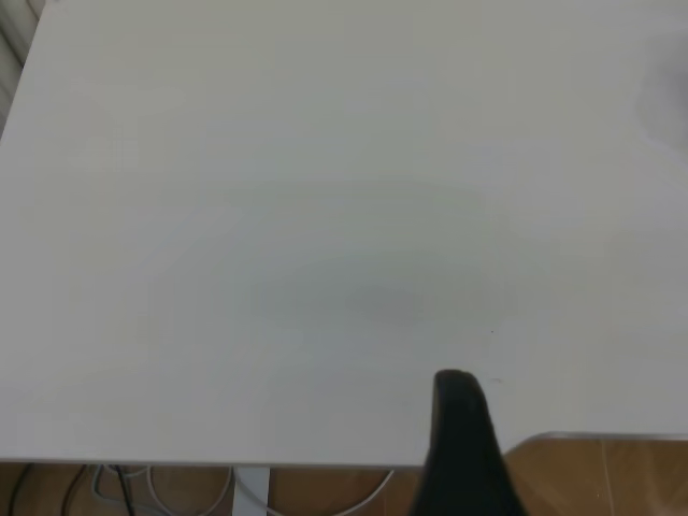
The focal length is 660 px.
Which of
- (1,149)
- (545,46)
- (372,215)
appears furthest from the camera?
(545,46)

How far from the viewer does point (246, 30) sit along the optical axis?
63.9cm

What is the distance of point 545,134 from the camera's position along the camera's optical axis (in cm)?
57.8

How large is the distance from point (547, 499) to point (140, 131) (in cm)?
85.1

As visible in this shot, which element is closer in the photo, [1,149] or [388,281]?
[388,281]

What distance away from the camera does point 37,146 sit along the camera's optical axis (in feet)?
1.91

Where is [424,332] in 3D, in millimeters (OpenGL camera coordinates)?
(55, -51, -499)

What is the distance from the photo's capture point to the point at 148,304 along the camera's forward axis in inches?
20.24

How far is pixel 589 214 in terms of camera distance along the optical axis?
541mm

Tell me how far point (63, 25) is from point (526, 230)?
0.48 meters

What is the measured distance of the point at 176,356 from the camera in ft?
1.62

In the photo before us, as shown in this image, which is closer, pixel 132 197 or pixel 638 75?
pixel 132 197

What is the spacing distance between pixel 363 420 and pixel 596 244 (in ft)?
0.77

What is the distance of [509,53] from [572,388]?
32.1 centimetres

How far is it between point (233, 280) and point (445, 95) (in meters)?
0.26

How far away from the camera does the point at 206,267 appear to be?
0.53 meters

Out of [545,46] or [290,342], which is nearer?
[290,342]

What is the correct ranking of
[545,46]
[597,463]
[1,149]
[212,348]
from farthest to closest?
[597,463] > [545,46] > [1,149] > [212,348]

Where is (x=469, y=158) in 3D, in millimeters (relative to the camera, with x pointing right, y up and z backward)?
(102, 93, -568)

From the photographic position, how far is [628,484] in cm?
107.3

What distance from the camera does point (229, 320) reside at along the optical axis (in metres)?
0.51

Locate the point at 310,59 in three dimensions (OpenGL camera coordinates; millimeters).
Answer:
(-39, 194, -622)

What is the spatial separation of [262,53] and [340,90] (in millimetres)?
87
